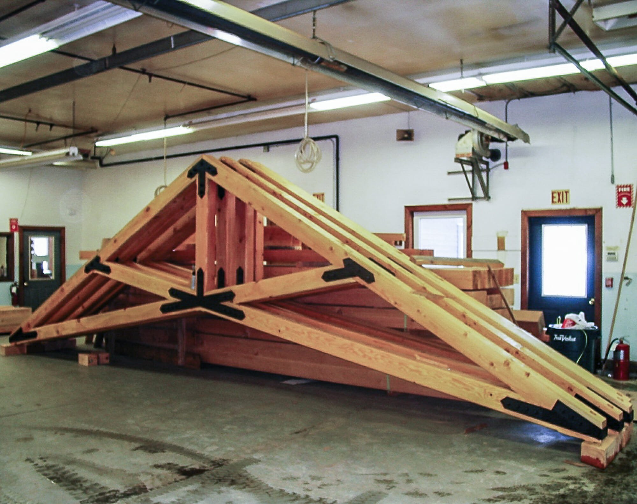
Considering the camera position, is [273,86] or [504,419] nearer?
[504,419]

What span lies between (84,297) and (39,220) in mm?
7626

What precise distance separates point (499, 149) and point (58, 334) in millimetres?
6777

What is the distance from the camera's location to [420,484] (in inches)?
154

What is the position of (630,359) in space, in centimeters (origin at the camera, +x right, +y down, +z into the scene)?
(418, 144, 820)

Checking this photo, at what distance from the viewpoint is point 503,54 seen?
752 cm

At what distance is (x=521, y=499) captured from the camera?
3664 millimetres

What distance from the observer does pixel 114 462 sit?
432 centimetres

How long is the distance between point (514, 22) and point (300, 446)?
4821mm

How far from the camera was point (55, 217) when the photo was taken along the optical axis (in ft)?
49.2

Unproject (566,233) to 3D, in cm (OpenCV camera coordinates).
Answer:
(355, -27, 874)

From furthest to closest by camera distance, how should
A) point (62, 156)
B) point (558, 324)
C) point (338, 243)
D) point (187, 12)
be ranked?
point (62, 156), point (558, 324), point (338, 243), point (187, 12)

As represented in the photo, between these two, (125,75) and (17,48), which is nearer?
(17,48)

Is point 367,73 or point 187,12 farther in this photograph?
point 367,73

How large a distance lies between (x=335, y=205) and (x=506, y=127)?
3683 mm

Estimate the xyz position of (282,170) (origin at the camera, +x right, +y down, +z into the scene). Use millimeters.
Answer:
(-683, -1571, 11734)

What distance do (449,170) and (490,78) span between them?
2.63 m

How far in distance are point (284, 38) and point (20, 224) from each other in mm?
11400

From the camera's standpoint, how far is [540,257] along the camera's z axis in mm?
8914

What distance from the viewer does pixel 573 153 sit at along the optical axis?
8.51 meters

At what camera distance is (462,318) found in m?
5.00

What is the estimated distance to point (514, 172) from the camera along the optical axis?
9016 mm

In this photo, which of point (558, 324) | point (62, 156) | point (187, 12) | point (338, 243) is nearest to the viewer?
point (187, 12)
